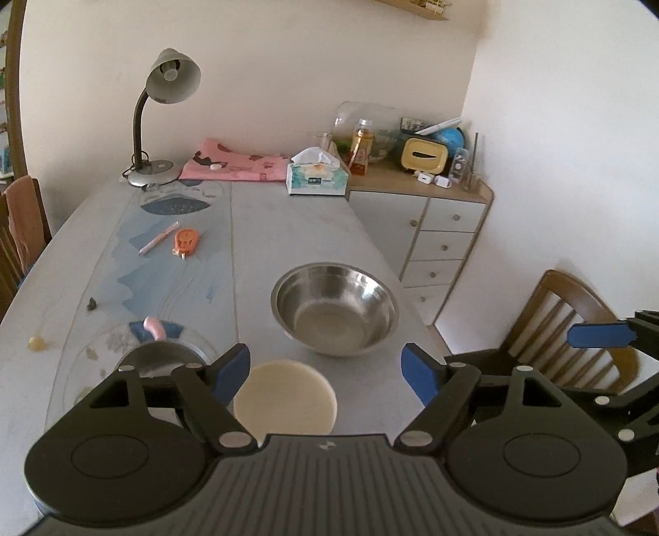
Q: So how far is the surface at x=433, y=331 from the surface at x=326, y=412, in centimetres? Tell me briefly.
A: Roughly 127.4 cm in a straight line.
Q: I'm wondering how far the surface at x=473, y=146 is from the surface at x=310, y=260. Give it in centimetres. Tell me briefly.
A: Around 93.7 cm, point to point.
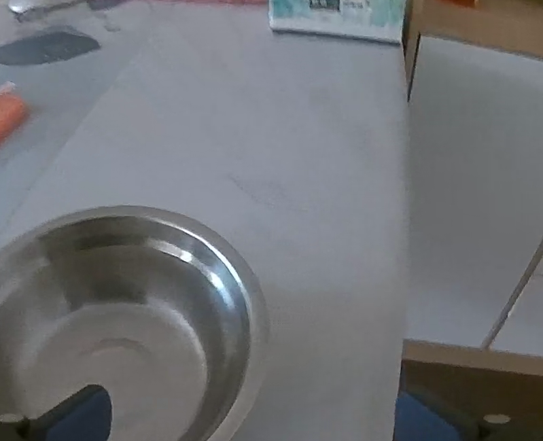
Q: So how far is the surface at x=336, y=19 from the surface at x=416, y=92, in centimetres? Tell me briefly.
A: Roughly 15.0 cm in a straight line.
Q: I'm wondering how far the surface at x=164, y=406 is from the surface at x=224, y=214. Give it in centimetres. Tell me briefly.
A: Around 15.7 cm, point to point.
